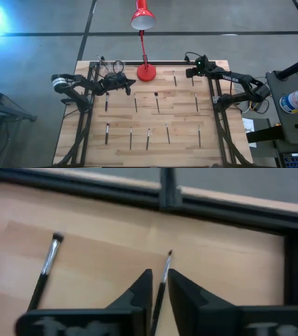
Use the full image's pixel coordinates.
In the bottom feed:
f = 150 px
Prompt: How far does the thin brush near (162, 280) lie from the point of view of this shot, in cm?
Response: 16.5 centimeters

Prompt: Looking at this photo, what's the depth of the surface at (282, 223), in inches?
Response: 6.1 inches

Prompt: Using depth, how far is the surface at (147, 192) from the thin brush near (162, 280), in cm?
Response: 10.4 centimeters

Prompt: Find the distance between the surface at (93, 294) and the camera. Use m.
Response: 0.167 meters

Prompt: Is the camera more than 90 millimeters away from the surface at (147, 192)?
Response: Yep

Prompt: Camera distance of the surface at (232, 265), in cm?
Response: 16.2 centimeters

